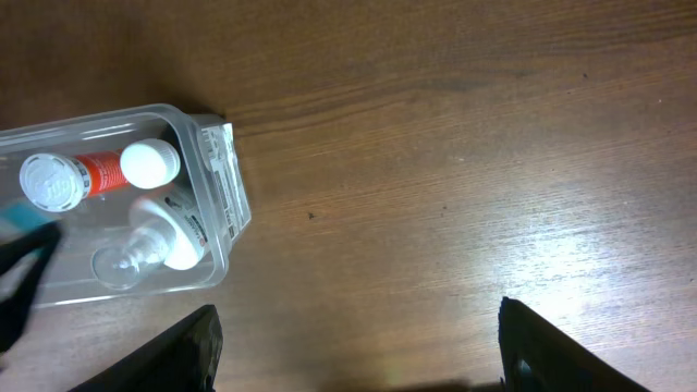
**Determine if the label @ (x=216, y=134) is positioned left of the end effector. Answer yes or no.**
yes

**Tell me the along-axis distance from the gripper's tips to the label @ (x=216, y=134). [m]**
approx. 0.212 metres

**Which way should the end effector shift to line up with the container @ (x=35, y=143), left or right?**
left

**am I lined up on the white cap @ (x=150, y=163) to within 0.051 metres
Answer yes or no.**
no

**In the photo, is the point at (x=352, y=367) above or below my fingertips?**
below

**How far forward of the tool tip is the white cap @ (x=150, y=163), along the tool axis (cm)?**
approx. 13.5 centimetres

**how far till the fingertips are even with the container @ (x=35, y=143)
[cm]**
approx. 17.2 centimetres

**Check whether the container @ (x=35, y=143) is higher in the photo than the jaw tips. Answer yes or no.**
yes

